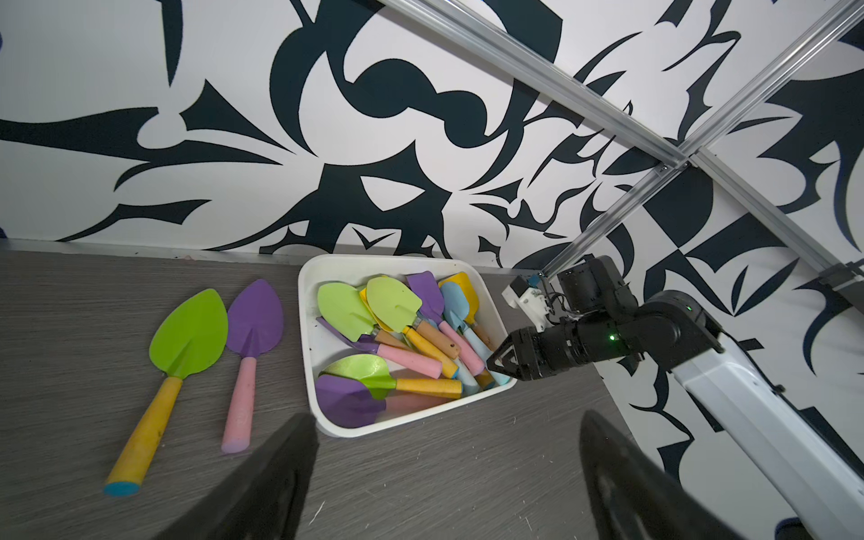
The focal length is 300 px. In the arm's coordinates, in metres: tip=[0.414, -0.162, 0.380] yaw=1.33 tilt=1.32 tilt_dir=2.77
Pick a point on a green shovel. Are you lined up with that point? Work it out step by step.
Green shovel: at (188, 337)
Going straight down, the gripper lands: below the image
Gap right in the image ≈ -0.172 m
Gap up in the image ≈ 0.178 m
Image right, in the arm's axes = (cos(yaw), sin(yaw)) = (cos(1.33), sin(1.33)) = (0.238, 0.971)
Image up, in the arm's axes = (-sin(yaw), cos(yaw)) = (-0.971, 0.238)
Move = gap right × image right + gap up × image up = -0.172 × (0.238, 0.971) + 0.178 × (-0.971, 0.238) = (-0.214, -0.125) m
Target = tip + move = (0.414, -0.162) + (-0.214, -0.125) = (0.200, -0.287) m
Distance to move = √((-0.214)² + (-0.125)²) = 0.248 m
Lined up (within 0.02 m)? 0.248 ≥ 0.02, so no
